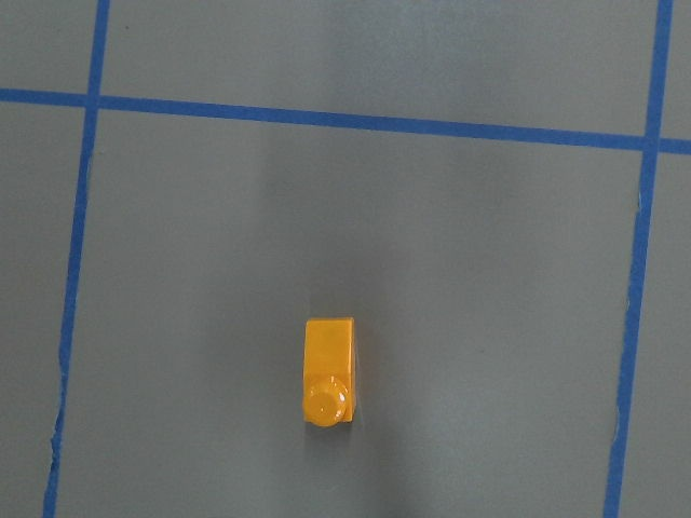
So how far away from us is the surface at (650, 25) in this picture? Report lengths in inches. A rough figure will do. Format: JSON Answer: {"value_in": 13}
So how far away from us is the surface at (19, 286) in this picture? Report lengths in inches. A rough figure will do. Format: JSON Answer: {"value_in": 15}
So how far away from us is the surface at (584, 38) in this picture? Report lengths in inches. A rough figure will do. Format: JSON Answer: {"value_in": 14}
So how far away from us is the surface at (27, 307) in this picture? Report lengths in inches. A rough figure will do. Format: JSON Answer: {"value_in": 15}
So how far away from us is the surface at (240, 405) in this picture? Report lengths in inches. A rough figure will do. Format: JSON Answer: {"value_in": 14}
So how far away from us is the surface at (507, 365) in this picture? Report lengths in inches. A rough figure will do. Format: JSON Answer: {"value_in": 14}
